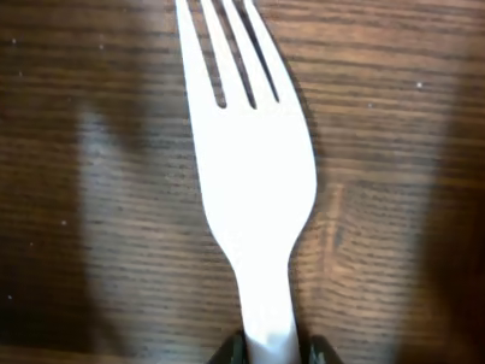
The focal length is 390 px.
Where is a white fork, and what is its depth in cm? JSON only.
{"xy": [250, 140], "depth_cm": 8.6}
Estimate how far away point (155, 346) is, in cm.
9.7
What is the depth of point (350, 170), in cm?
9.0
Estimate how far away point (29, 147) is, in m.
0.086
